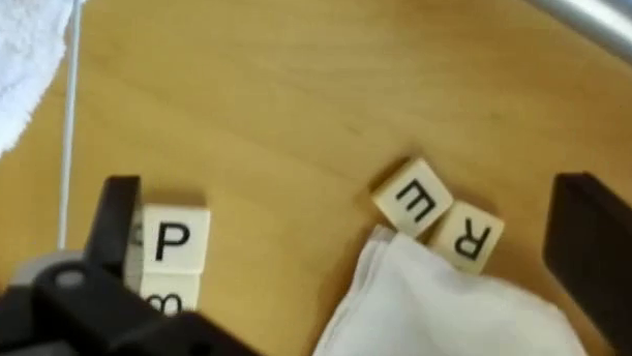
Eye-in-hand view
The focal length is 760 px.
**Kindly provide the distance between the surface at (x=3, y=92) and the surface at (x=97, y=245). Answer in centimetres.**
6.2 centimetres

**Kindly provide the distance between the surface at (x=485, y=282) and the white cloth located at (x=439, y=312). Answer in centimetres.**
1.6 centimetres

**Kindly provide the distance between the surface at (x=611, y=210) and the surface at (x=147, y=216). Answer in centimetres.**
11.2 centimetres

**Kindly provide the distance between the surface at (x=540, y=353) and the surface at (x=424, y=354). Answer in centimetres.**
3.4 centimetres

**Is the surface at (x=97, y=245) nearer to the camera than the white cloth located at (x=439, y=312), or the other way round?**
The surface at (x=97, y=245)

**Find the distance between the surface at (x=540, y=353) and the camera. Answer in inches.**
9.5 inches

